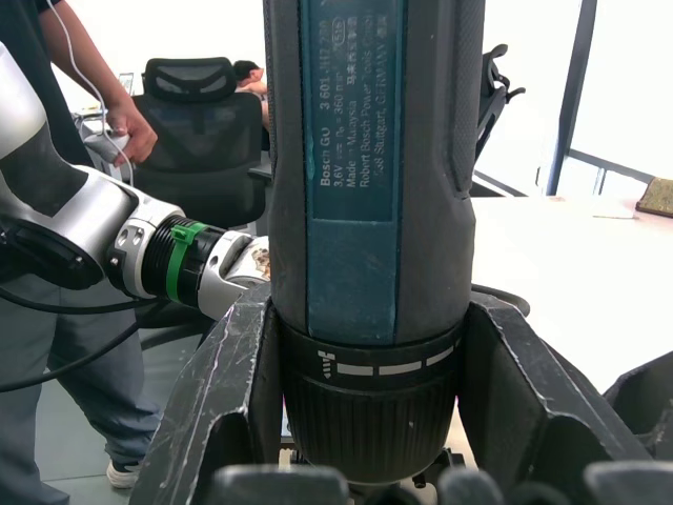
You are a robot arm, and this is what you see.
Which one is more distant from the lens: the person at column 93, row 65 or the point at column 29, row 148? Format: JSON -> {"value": "person at column 93, row 65"}
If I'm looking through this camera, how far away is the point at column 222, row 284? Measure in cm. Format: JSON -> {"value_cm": 23.3}
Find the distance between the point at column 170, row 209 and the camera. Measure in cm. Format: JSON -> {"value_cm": 26.5}
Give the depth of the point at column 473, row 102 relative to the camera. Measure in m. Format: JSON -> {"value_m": 0.064}
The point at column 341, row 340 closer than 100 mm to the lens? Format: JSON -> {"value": true}
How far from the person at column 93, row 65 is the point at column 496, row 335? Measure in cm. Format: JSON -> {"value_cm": 79.9}
